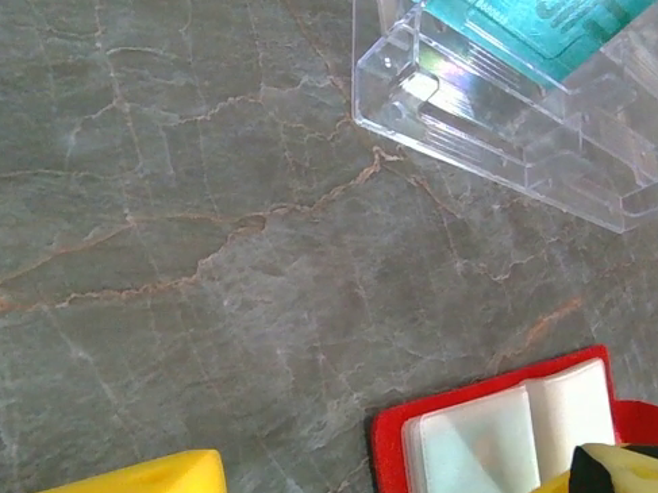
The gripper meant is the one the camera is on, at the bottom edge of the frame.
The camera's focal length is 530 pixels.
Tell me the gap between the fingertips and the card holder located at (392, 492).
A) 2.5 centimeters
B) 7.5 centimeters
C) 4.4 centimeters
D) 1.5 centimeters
B) 7.5 centimeters

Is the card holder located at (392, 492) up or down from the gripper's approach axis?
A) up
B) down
B) down

